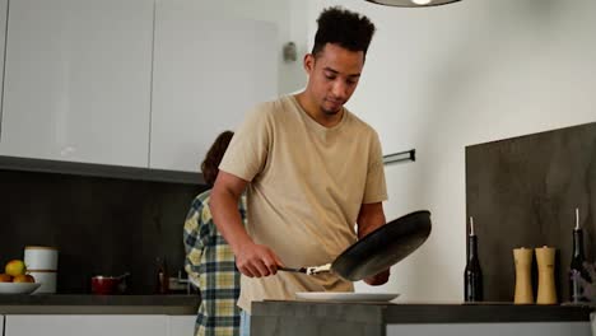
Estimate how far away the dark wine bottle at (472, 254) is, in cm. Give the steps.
Edge pixels: (473, 217), (473, 302)
True size ≈ 24.0 cm
Size in the image = 302 − 217 = 85 px
Focal length ≈ 820 px
Depth = focal length × true size / size in the image = 820 × 24.0 / 85 = 231.5 cm
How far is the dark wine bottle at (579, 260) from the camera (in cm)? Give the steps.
Edge pixels: (578, 207), (578, 302)
True size ≈ 22.9 cm
Size in the image = 302 − 207 = 95 px
Depth = focal length × true size / size in the image = 820 × 22.9 / 95 = 197.7 cm
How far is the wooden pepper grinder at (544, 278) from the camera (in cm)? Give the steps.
Edge pixels: (545, 245), (546, 304)
True size ≈ 14.8 cm
Size in the image = √((546 − 545)² + (304 − 245)²) = 59 px
Depth = focal length × true size / size in the image = 820 × 14.8 / 59 = 205.7 cm
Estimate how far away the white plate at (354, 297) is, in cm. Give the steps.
Edge pixels: (295, 296), (398, 296)
True size ≈ 20.0 cm
Size in the image = 398 − 295 = 103 px
Depth = focal length × true size / size in the image = 820 × 20.0 / 103 = 159.2 cm
